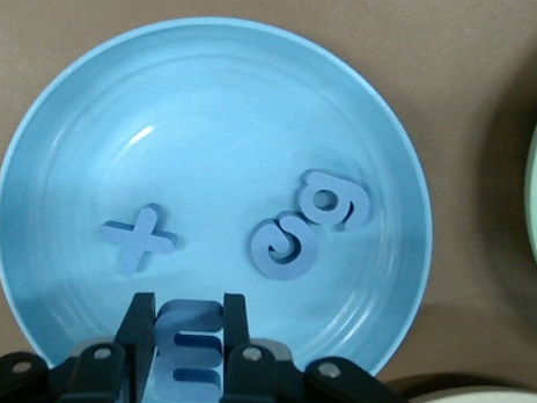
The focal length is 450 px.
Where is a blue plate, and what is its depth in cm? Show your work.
Location: (191, 89)
Edges: (5, 294), (411, 144)
Span in pixels = √((411 - 5)² + (294 - 144)²) = 433 px
True span ≈ 19.5 cm
Depth = focal length × true span / span in pixels = 450 × 19.5 / 433 = 20.3 cm
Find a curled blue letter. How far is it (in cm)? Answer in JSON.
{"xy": [281, 243], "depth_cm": 21.6}
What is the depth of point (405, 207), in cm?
19.9
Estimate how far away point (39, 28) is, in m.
0.217
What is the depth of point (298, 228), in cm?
21.4
